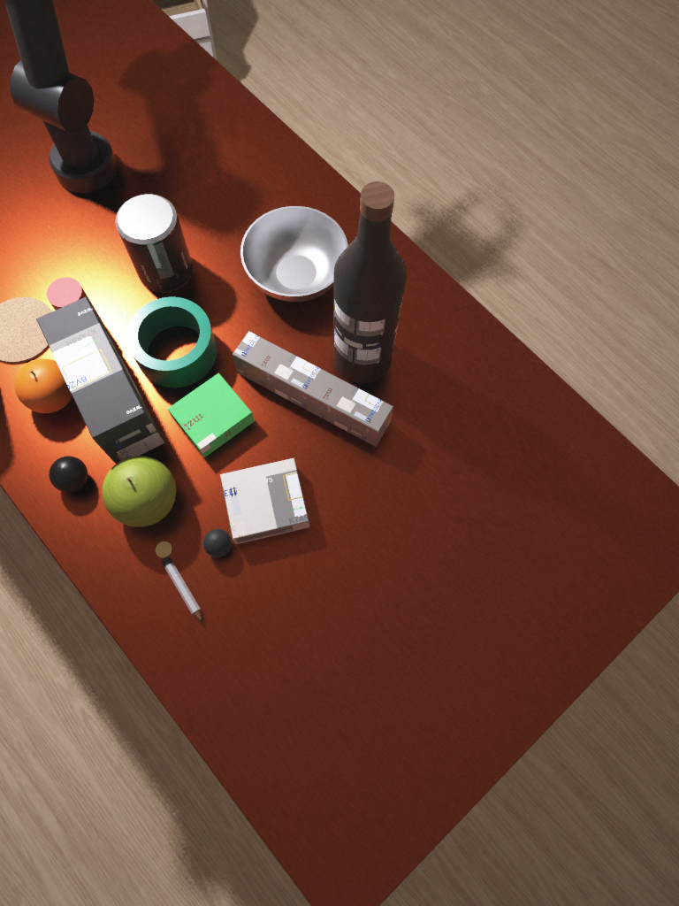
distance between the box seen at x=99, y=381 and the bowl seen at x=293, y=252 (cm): 33.0
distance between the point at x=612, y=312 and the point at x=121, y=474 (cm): 149.8
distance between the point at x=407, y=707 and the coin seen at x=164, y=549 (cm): 32.7
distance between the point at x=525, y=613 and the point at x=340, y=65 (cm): 193.3
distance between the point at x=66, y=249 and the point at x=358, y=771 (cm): 76.4
